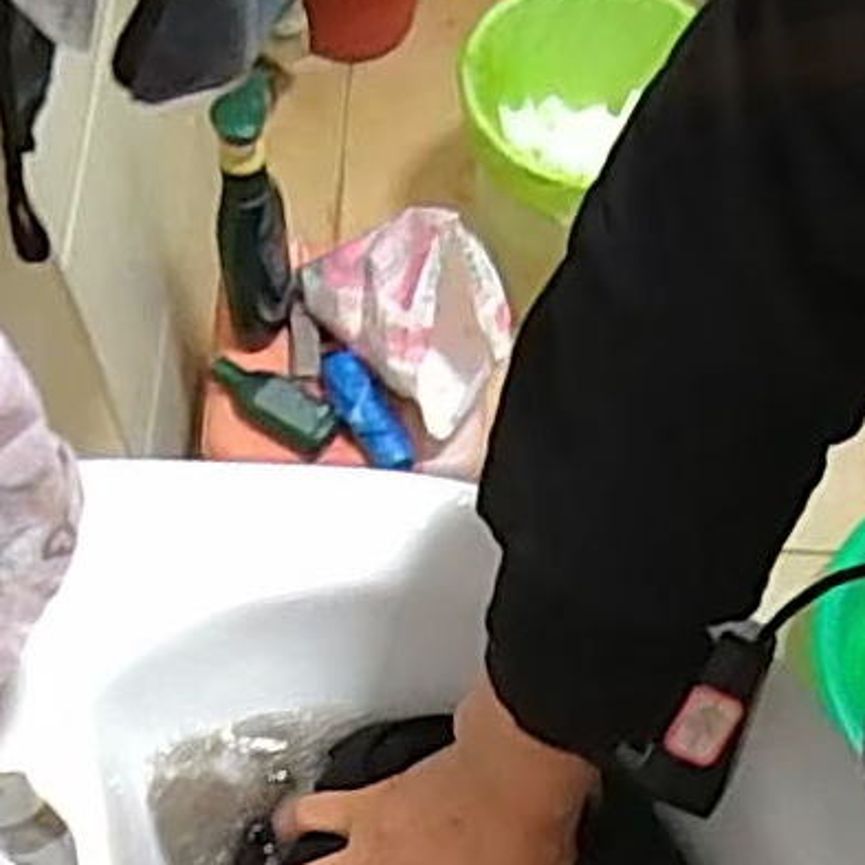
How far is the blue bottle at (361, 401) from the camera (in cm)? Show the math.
Opposite edges: (327, 347), (406, 470)
Physical size ≈ 12.3 cm
Size in pixels = √((406 - 327)² + (470 - 347)²) = 146 px
Focal length ≈ 1390 px
Depth = focal length × physical size / size in pixels = 1390 × 12.3 / 146 = 117.1 cm
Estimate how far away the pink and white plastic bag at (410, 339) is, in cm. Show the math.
Opposite edges: (319, 254), (476, 414)
Physical size ≈ 18.2 cm
Size in pixels = √((476 - 319)² + (414 - 254)²) = 224 px
Depth = focal length × physical size / size in pixels = 1390 × 18.2 / 224 = 112.9 cm
